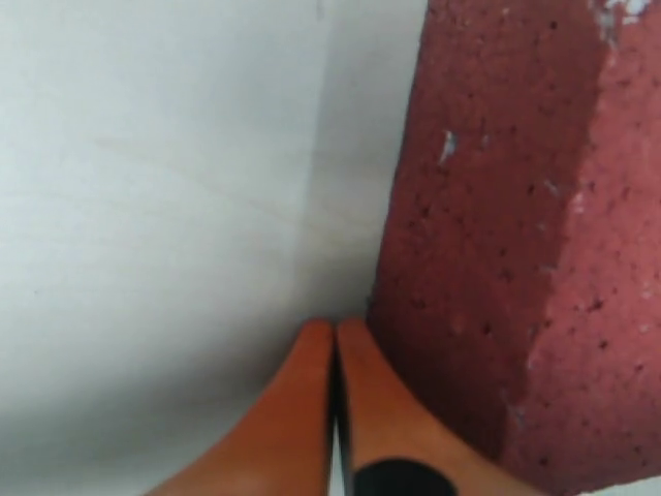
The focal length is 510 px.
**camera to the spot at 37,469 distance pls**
0.107 meters

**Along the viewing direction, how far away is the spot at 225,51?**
0.101 meters

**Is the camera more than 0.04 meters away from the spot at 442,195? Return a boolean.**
true

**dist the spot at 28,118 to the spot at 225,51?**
0.038 meters

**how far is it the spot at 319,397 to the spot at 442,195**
0.048 meters

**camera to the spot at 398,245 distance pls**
0.119 meters

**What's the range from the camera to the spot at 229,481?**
0.060 meters

